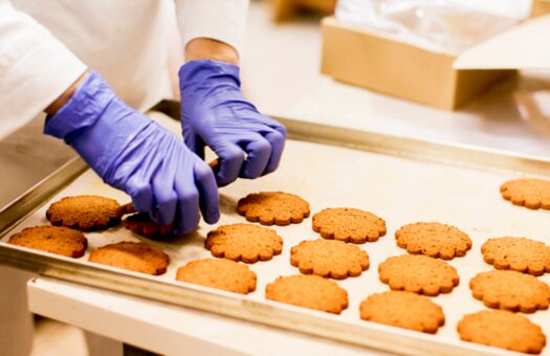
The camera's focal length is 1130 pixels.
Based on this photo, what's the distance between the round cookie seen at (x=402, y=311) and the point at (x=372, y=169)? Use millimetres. 304 mm.
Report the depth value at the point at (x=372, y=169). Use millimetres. 1241 mm.
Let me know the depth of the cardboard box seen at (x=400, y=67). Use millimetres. 1444 mm.
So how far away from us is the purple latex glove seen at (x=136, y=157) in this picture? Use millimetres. 1071 mm.
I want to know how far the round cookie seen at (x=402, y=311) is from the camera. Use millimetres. 963 mm.
